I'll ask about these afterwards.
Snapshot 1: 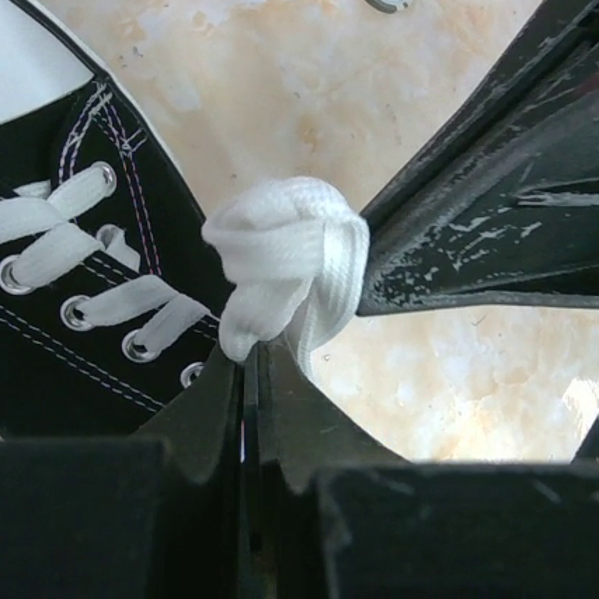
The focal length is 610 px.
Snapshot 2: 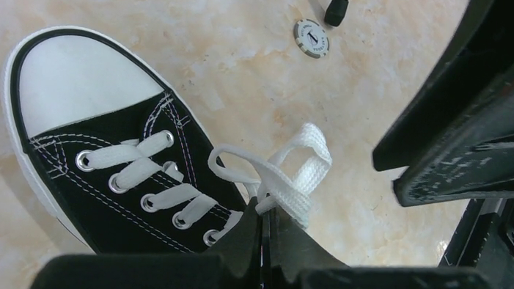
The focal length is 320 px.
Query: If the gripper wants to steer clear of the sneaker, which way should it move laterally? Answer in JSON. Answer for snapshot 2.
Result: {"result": "right"}
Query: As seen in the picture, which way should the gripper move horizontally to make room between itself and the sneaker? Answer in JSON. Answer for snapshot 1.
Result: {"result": "right"}
